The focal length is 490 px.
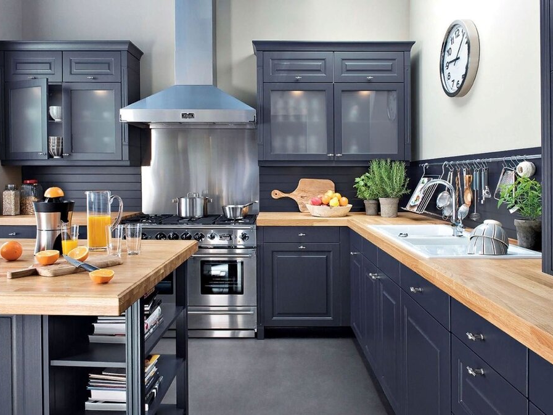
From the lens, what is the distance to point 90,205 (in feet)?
6.37

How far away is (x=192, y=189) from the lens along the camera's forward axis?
461 cm

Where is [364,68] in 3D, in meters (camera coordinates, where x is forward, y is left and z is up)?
(4.05, -0.72, 1.15)

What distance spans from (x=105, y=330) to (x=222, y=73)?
3242mm

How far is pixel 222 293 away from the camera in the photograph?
388cm

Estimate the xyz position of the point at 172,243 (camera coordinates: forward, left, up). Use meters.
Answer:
(2.37, 0.50, -0.17)

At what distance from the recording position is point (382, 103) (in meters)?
4.08

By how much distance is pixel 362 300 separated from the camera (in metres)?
3.29

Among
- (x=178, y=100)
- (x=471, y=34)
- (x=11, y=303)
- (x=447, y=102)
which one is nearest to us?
(x=11, y=303)

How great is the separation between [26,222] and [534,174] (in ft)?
11.8

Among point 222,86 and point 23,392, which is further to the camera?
point 222,86

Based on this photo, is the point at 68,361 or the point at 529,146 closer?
the point at 68,361

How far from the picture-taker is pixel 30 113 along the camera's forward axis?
4.21m

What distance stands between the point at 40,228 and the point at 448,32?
272 centimetres

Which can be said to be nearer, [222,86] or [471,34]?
[471,34]

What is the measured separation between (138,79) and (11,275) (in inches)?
130

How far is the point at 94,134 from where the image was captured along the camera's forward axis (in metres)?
4.21

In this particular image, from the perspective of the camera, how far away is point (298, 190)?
446cm

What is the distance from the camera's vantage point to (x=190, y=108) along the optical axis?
12.9 feet

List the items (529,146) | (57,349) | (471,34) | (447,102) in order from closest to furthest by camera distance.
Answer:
(57,349)
(529,146)
(471,34)
(447,102)

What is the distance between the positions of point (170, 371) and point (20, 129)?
3.05 m

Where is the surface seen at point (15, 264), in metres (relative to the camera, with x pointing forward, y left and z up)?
(1.82, 0.95, -0.21)

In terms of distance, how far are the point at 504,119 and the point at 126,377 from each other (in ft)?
6.97
